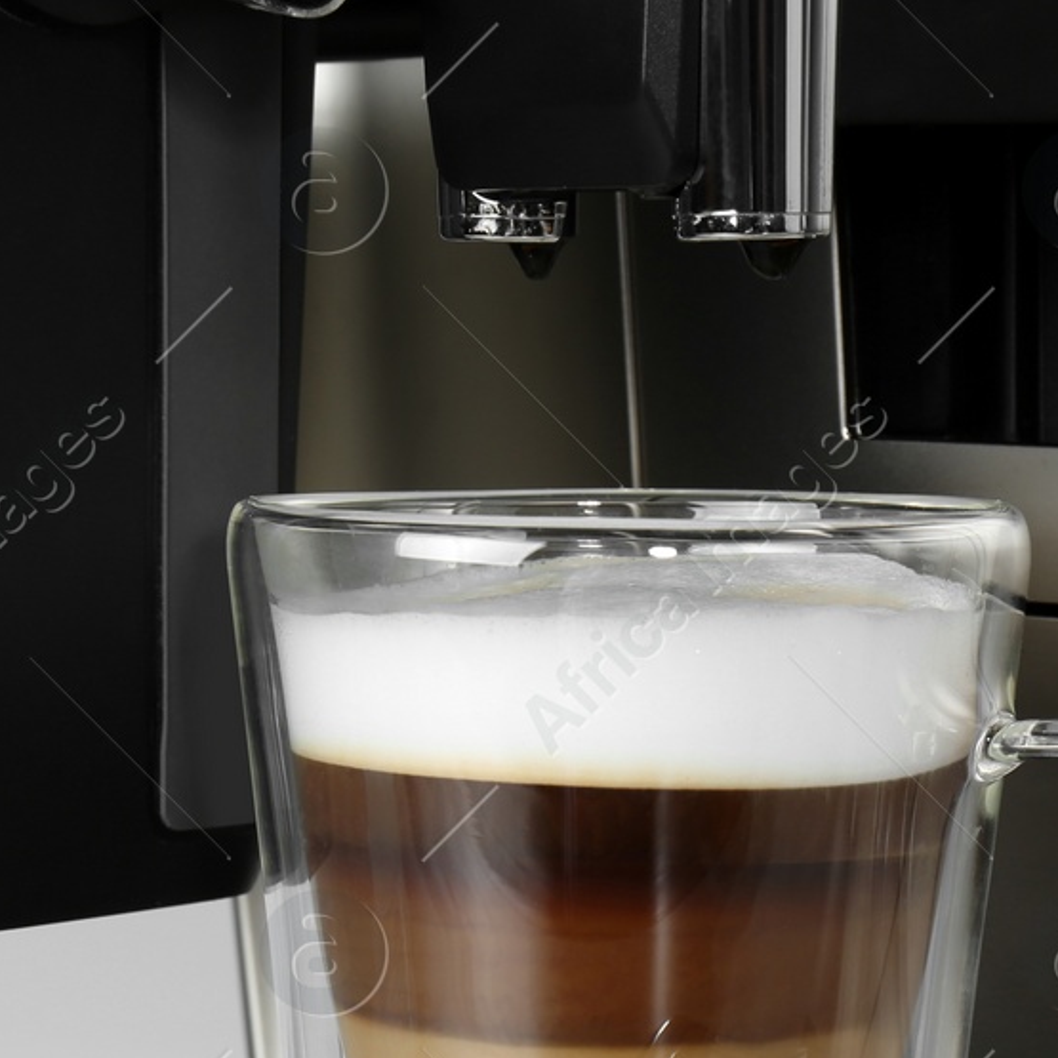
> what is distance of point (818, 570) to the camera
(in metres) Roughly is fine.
0.48 metres or so.
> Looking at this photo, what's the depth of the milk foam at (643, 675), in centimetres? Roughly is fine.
48 centimetres.
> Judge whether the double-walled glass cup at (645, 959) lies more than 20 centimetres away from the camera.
Yes
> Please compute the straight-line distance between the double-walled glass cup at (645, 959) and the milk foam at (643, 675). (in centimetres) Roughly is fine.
About 3 centimetres, straight-line.
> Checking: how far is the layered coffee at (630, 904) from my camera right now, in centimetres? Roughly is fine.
It's roughly 48 centimetres from the lens.
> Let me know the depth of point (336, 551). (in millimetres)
499 millimetres, roughly.
